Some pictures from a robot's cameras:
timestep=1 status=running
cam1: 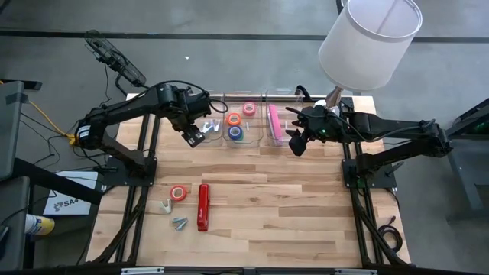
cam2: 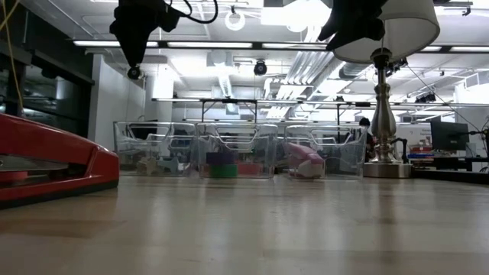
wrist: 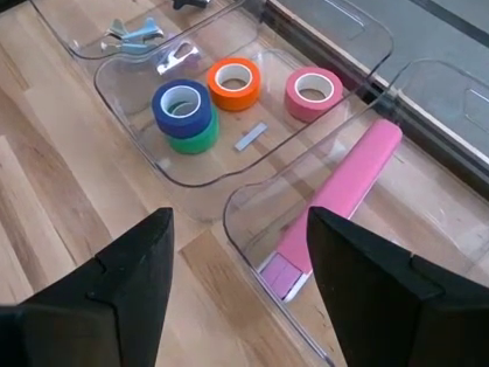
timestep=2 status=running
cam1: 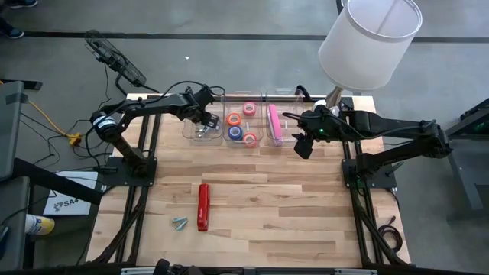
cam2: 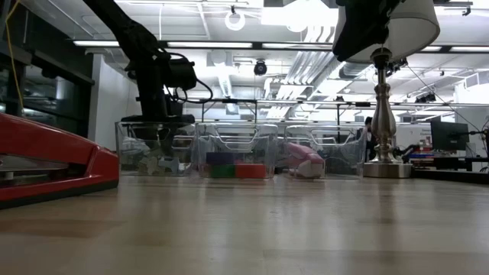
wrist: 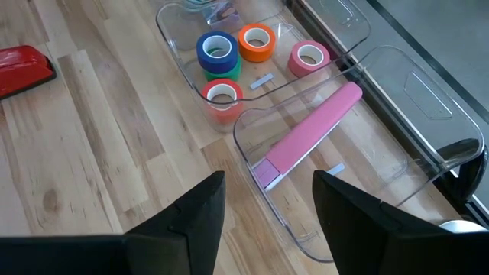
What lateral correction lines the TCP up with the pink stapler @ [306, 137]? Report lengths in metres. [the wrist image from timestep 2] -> Right by 0.060 m
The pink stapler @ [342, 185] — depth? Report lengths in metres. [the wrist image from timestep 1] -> 0.314 m
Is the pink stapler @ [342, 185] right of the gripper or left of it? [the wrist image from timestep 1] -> Right
